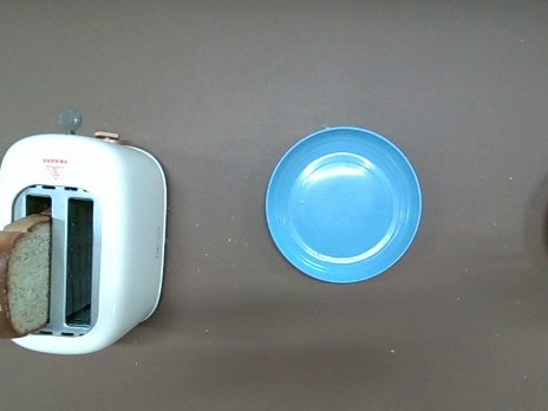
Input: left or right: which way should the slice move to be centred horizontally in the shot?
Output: right
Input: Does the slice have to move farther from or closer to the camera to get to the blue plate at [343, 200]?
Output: farther
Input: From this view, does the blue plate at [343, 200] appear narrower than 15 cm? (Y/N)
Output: N
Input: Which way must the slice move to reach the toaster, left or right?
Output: right
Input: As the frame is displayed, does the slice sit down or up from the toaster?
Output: down
